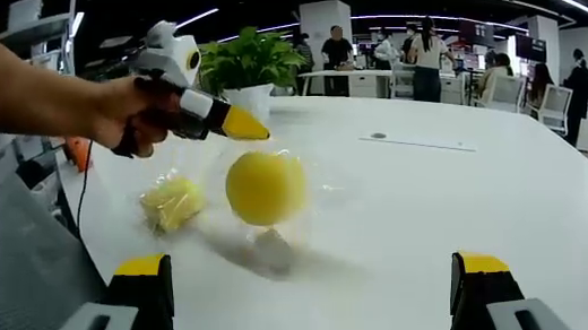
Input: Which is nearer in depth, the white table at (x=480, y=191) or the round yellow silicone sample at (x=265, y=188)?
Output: the round yellow silicone sample
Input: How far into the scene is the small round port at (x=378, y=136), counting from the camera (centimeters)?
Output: 59.6 centimeters
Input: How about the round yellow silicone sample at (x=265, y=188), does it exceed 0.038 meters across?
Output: yes
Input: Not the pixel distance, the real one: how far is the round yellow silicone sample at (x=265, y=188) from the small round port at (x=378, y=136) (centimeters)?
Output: 43.7 centimeters
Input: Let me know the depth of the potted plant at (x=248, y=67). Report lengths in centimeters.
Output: 68.7 centimeters
